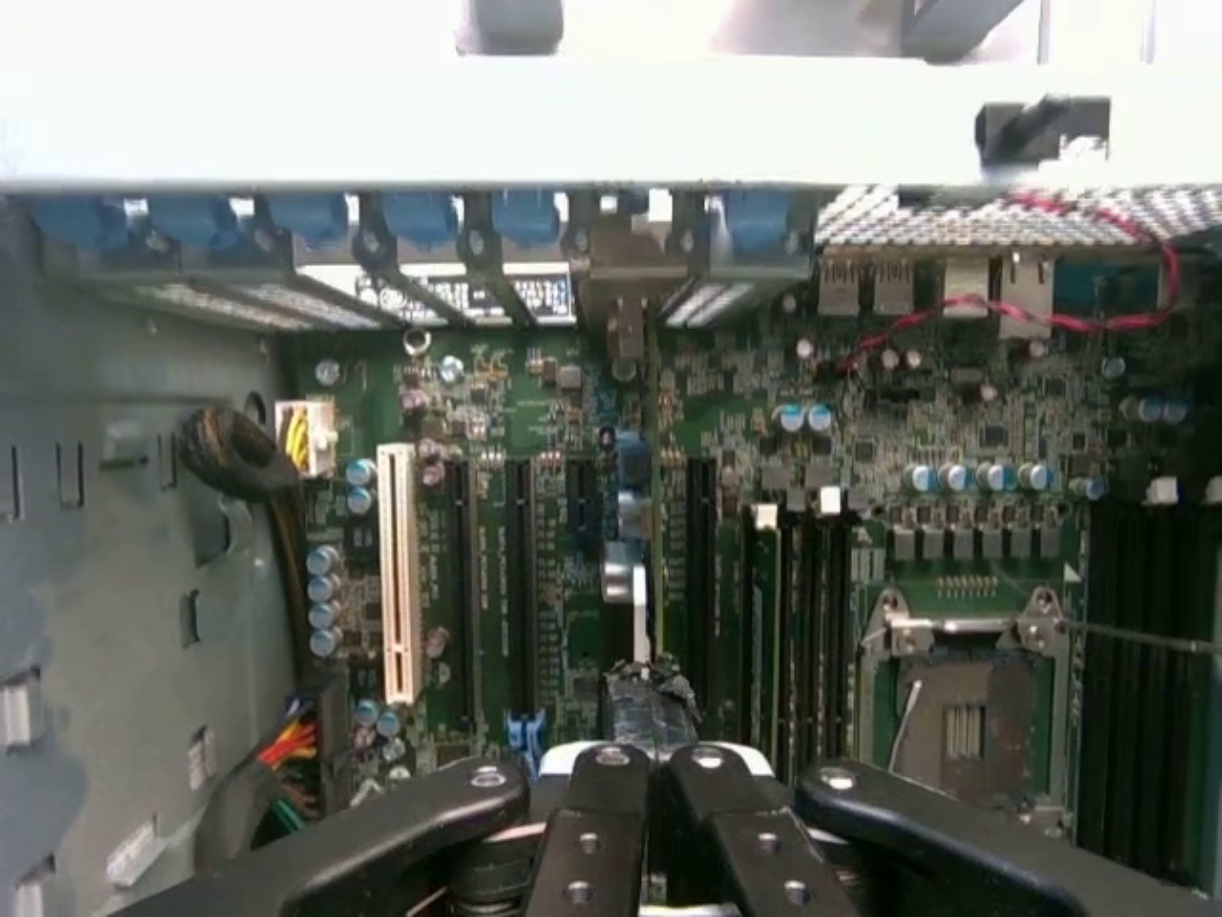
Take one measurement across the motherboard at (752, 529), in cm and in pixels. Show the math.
Physical size ≈ 27.5 cm
Edge pixels: (308, 497), (1091, 555)
Size in pixels = √((1091 − 308)² + (555 − 497)²) = 785 px
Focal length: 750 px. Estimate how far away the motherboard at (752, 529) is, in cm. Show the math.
Depth = focal length × physical size ÷ size in pixels = 750 × 27.5 ÷ 785 = 26.3 cm
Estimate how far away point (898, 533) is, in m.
0.259
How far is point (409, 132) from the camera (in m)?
0.104
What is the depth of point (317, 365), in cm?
25.3
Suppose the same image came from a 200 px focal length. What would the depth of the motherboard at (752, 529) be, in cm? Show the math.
Depth = focal length × physical size ÷ size in pixels = 200 × 27.5 ÷ 785 = 7.0 cm
